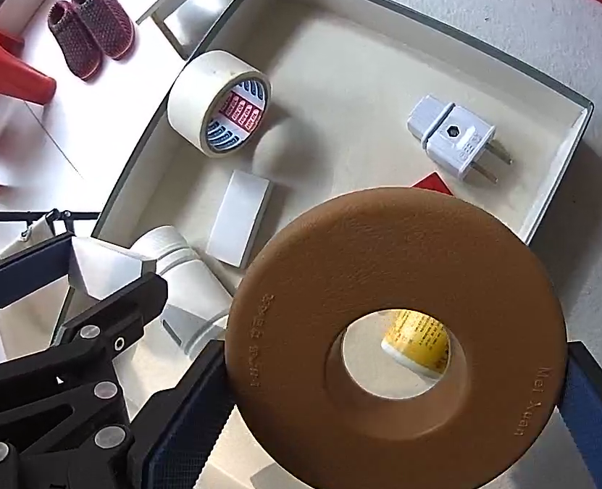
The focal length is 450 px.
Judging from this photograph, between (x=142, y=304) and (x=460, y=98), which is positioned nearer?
(x=142, y=304)

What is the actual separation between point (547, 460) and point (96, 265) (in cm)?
24.3

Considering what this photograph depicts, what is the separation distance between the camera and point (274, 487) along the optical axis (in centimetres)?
23.4

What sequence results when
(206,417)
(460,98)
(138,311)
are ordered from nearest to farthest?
1. (206,417)
2. (138,311)
3. (460,98)

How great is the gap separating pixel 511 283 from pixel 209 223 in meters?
0.193

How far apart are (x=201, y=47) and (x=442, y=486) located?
0.236 metres

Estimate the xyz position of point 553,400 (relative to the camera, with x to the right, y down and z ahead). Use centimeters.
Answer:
(5.7, 3.8, 8.9)

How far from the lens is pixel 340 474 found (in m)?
0.101

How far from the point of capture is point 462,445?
9.4 centimetres

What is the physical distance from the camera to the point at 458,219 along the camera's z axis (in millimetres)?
90

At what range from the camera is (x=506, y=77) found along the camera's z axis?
0.652 ft

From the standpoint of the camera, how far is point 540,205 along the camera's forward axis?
0.605ft

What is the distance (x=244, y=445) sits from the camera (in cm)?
24.0

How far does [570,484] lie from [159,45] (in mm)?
1042

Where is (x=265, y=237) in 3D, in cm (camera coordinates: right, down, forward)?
(-1.9, -0.4, 24.3)

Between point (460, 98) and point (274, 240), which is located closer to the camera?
point (274, 240)

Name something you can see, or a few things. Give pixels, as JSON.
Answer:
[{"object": "brown ring-shaped disc", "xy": [399, 345]}]

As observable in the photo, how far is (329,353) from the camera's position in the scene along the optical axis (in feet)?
0.328
